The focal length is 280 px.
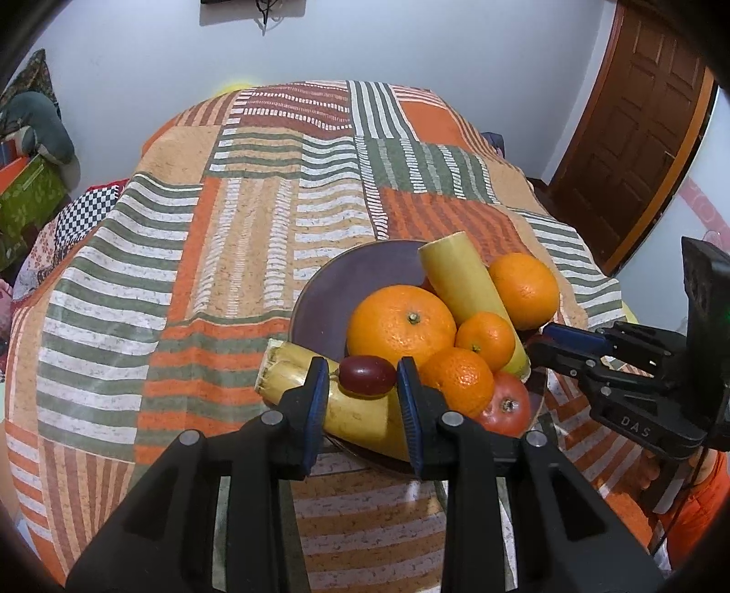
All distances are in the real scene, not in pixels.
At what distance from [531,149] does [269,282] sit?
2.10 metres

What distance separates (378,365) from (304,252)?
0.15 m

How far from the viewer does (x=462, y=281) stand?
16.3 centimetres

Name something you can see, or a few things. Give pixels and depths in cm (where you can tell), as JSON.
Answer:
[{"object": "patchwork cloth", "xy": [227, 255], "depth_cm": 23.1}, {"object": "tomato", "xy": [502, 405], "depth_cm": 12.9}, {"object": "dark purple plate", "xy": [346, 273], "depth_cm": 21.8}, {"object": "dark red grape", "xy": [367, 374], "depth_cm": 11.7}, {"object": "brown door", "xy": [639, 127]}]

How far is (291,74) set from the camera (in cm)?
86.7

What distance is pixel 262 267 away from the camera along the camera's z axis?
8.85 inches

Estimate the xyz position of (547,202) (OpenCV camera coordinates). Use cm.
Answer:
(138.9, -70.2, 174.1)

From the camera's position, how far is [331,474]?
0.14 m

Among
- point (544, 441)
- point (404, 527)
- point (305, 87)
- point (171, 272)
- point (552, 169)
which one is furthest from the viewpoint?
point (552, 169)

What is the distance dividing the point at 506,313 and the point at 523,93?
1.79 m

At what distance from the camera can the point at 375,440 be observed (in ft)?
0.40

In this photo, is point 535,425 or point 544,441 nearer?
point 544,441

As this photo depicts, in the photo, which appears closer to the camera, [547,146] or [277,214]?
[277,214]

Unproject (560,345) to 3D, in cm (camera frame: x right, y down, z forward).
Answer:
(12.9, 3.4, 15.3)

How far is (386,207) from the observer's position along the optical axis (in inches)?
11.81

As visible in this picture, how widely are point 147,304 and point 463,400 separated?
242 mm

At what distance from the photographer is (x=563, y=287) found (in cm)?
26.2

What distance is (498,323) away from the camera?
0.14 metres
